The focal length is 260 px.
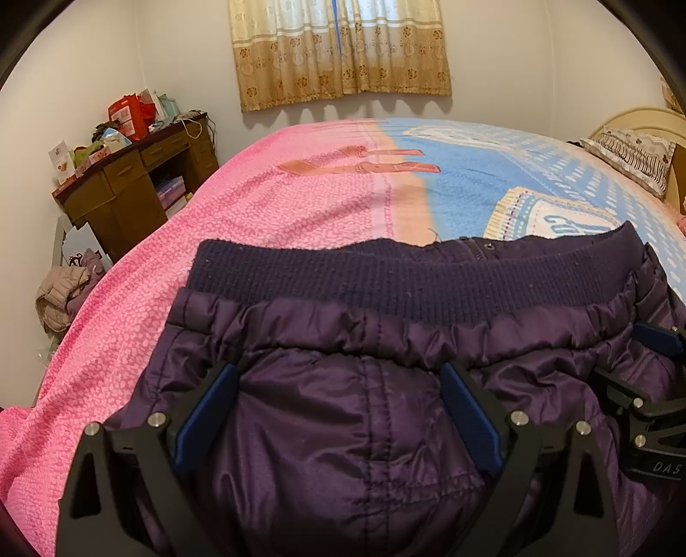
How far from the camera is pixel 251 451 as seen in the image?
88 mm

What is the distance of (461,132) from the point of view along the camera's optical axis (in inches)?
24.51

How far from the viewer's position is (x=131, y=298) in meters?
0.198

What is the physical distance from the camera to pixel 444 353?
0.374 ft

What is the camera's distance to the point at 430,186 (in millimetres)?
319

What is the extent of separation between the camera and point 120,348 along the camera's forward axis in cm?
15.8

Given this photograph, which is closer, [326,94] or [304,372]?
[304,372]

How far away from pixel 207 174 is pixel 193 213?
1.561 meters

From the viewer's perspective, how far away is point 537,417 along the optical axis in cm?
8.5

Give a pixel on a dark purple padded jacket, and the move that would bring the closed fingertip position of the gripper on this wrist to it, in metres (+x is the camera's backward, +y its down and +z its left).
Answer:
[325, 343], offset (0.011, -0.012, 0.004)

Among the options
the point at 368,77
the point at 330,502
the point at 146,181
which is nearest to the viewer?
the point at 330,502

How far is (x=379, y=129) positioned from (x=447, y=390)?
31.23 inches

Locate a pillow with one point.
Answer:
(630,150)

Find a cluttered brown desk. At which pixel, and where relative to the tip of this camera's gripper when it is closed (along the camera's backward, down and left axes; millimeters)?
[128,189], offset (-738, -523, 970)

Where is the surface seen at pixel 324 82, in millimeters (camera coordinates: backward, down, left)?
(-1248, -1319, 69)

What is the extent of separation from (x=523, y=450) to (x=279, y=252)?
146 mm

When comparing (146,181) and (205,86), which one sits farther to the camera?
(205,86)

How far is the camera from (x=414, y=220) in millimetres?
259

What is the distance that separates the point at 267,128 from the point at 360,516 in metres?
1.962

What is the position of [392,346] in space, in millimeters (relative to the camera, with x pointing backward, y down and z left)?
(-118, 25, -26)
